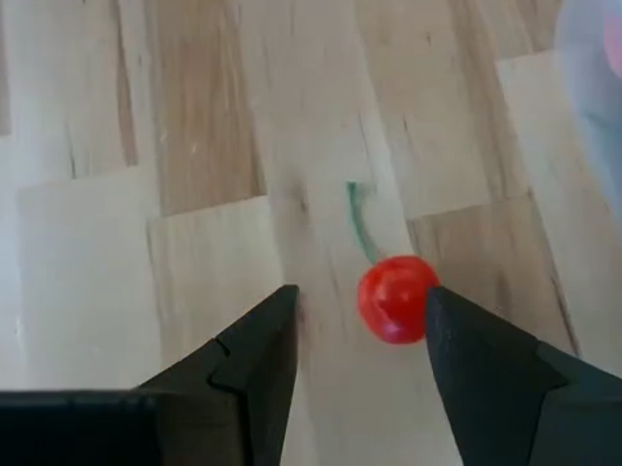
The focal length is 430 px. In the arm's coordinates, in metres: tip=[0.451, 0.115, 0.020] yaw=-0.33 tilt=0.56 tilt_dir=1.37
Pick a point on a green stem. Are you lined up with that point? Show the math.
Green stem: pixel (358, 223)
Where the gripper would land: (370, 309)
Error right in the image ≈ -0.003 m
Error up in the image ≈ 0.028 m
Image right, in the arm's axes = (cos(yaw), sin(yaw)) = (cos(-0.33), sin(-0.33)) = (0.946, -0.324)
Image up, in the arm's axes = (-sin(yaw), cos(yaw)) = (0.324, 0.946)
Move = error right · image right + error up · image up = -0.003 · (0.946, -0.324) + 0.028 · (0.324, 0.946) = (0.006, 0.027) m
Target = tip + move = (0.451, 0.115) + (0.006, 0.027) = (0.457, 0.142) m
Length of the move = √(0.006² + 0.027²) = 0.028 m
Lined up (within 0.02 m)? 0.028 ≥ 0.02, so no
